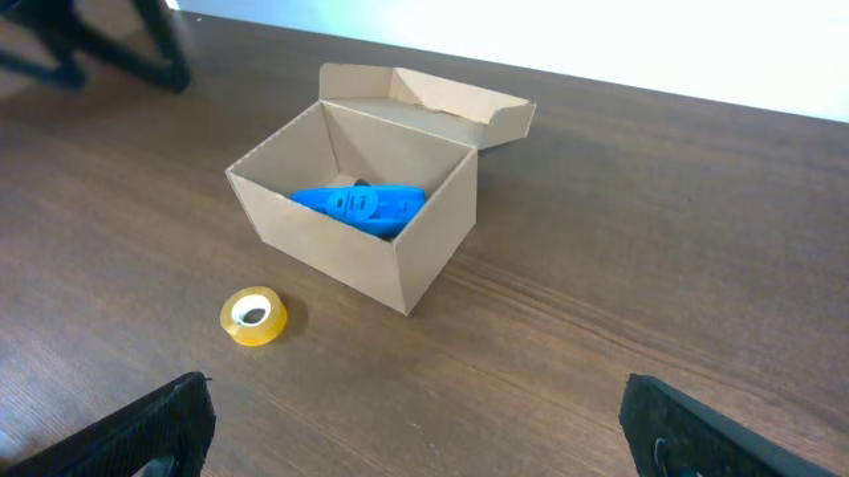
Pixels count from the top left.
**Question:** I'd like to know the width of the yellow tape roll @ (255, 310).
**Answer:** Approx. 0.052 meters

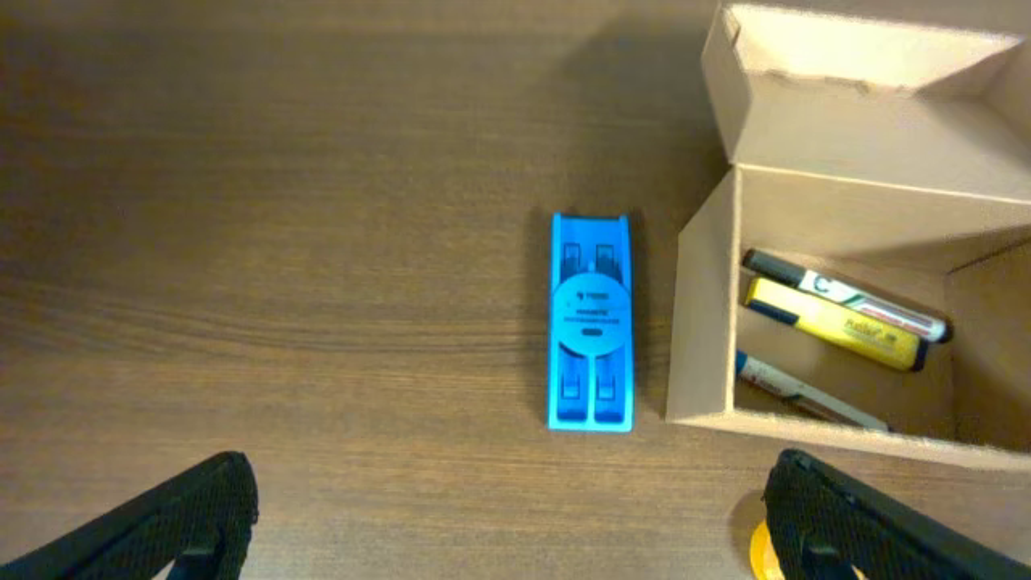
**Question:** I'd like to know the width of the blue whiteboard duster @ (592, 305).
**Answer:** Approx. 0.053 meters

